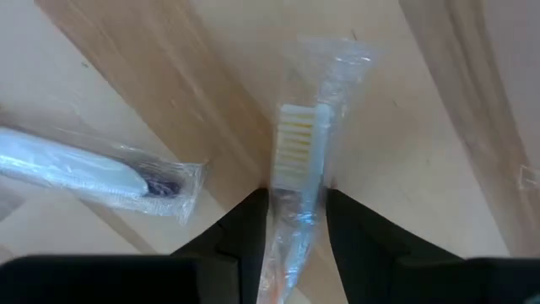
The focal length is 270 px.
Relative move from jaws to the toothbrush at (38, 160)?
9.0 cm to the left; 2.0 cm up; 0.9 cm back
